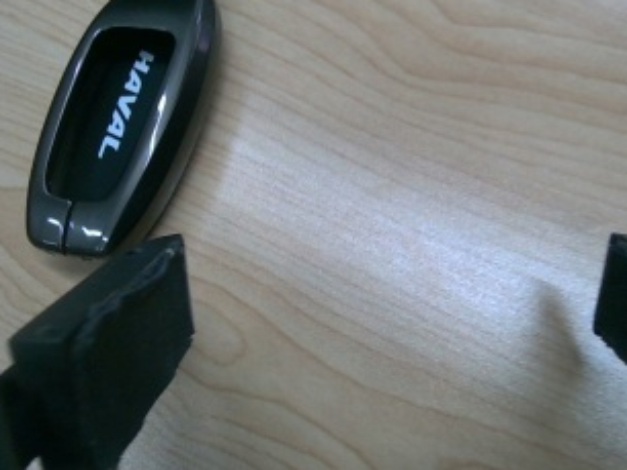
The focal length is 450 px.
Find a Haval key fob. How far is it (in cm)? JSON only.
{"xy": [119, 130], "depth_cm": 12.7}
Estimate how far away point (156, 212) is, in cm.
11.9
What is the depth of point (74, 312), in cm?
6.0
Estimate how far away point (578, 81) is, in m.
0.13
